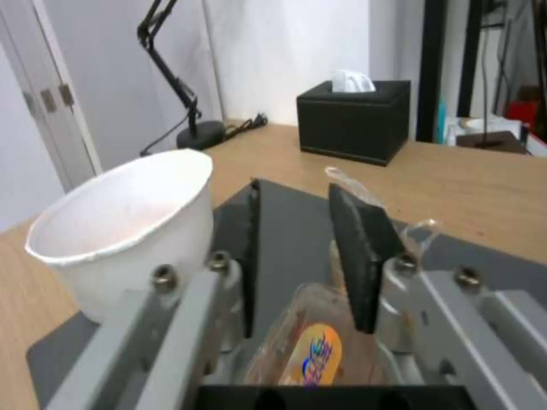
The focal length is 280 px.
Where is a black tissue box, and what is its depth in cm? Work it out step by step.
Pixel: (362, 127)
Edge pixels: (298, 123), (408, 123)
Apparent size = 408 - 298 = 110 px
Physical size: about 22.4 cm
Depth = focal length * physical size / apparent size = 280 * 22.4 / 110 = 57.0 cm
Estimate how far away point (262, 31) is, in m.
0.770
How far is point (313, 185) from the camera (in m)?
0.512
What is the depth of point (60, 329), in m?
0.353
